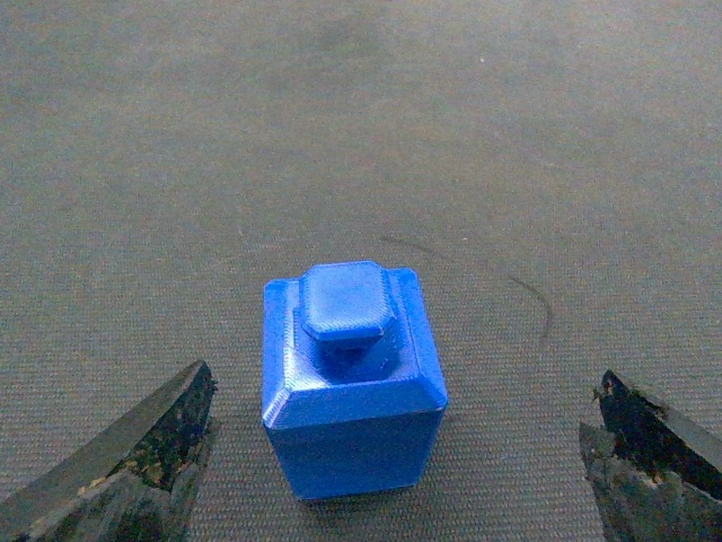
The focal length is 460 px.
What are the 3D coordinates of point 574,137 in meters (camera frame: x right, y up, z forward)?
(0.153, 0.108, 0.340)

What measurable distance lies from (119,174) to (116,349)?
5.57 inches

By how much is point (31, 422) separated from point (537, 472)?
0.201 metres

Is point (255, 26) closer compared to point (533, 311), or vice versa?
point (533, 311)

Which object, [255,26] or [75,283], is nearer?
[75,283]

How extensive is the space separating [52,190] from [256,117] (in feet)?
0.475

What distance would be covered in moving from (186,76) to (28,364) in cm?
29.0

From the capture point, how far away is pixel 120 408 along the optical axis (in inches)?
7.38

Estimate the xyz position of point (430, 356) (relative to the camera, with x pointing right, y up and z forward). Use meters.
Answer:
(0.016, -0.019, 0.119)

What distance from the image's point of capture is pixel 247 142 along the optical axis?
0.321 m

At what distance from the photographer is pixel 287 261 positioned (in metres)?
0.243

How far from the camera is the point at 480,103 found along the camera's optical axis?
1.222 feet

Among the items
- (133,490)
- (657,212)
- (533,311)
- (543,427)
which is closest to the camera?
(133,490)

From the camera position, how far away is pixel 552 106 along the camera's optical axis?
14.69 inches

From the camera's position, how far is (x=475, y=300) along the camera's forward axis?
8.96 inches

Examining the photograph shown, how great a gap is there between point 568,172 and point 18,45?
50.3 cm

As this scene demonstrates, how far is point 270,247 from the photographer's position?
0.249m

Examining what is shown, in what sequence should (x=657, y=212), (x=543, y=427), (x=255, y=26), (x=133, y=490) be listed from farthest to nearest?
(x=255, y=26), (x=657, y=212), (x=543, y=427), (x=133, y=490)

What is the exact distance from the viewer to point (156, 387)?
0.194 metres

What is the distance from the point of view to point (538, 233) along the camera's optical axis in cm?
26.3

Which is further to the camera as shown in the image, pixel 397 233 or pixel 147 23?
pixel 147 23

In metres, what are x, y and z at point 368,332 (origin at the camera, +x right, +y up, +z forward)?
(0.000, -0.012, 0.106)
